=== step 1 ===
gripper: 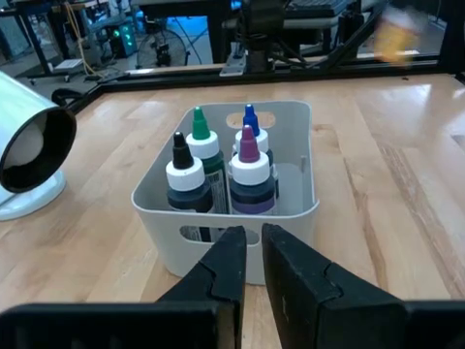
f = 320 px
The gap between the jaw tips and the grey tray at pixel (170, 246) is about 15 centimeters.
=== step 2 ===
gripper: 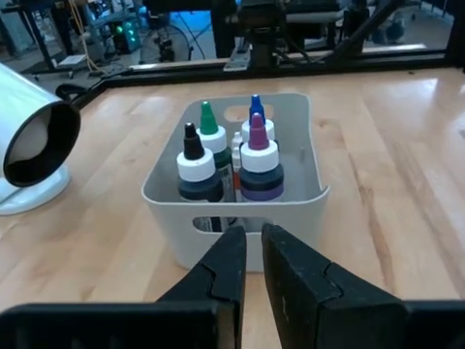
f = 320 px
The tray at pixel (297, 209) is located 11 centimeters from the end effector's fingertips.
